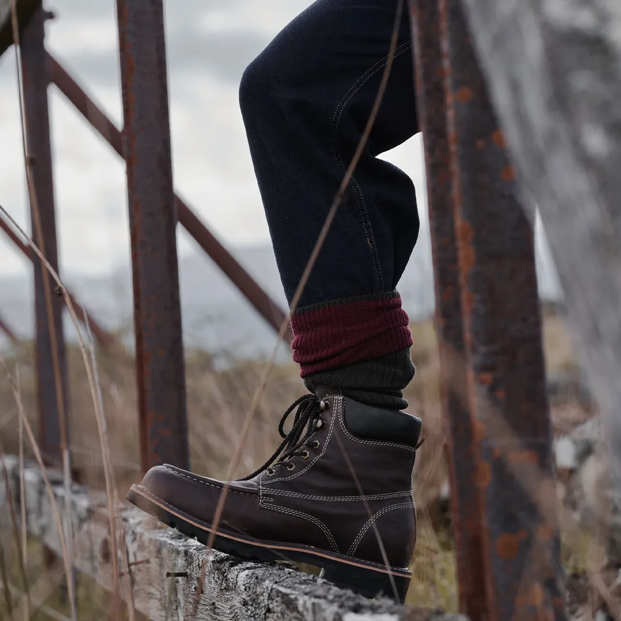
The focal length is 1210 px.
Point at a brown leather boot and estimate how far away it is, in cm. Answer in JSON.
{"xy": [310, 495], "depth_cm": 124.7}
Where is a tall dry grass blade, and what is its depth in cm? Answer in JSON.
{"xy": [45, 287], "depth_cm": 113.9}
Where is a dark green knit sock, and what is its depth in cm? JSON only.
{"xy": [370, 380], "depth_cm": 125.5}
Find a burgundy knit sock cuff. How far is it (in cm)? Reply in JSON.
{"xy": [348, 331], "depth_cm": 123.3}
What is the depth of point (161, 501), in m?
1.211
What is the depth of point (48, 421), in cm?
216.5
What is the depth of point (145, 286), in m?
1.433
